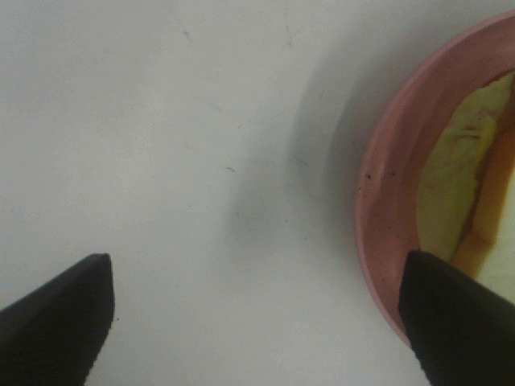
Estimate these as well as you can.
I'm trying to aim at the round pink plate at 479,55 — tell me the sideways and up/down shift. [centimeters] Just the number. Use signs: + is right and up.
+12.3, +5.5

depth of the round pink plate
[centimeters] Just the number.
22.0

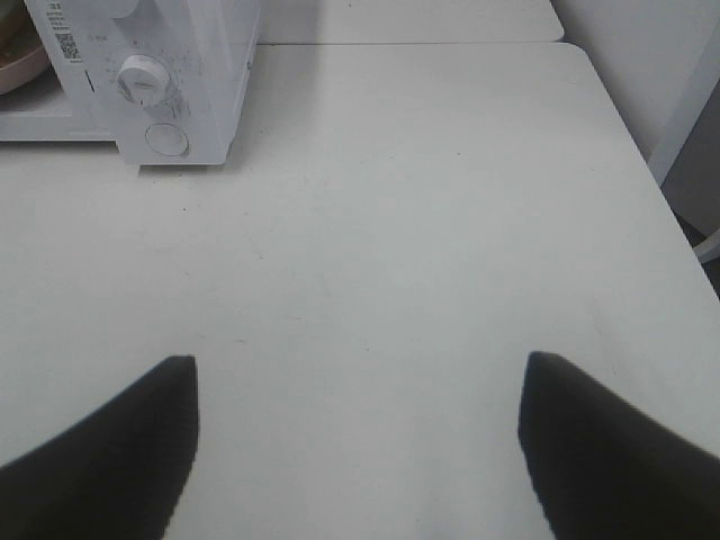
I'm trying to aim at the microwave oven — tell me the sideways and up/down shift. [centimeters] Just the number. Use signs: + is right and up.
-15.2, +4.1

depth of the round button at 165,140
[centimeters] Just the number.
49.7

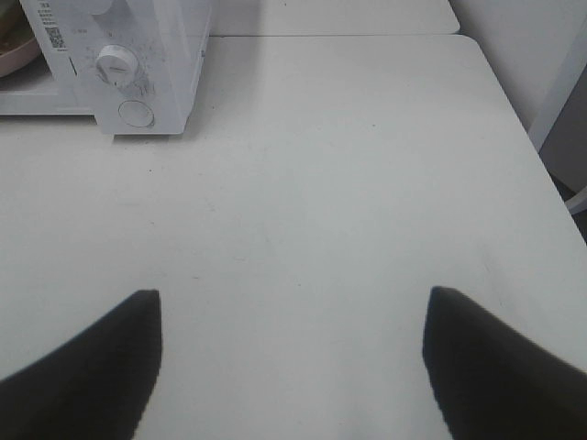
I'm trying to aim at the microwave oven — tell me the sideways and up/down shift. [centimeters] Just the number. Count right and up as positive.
-15.2, +4.1

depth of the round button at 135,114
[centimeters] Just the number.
49.8

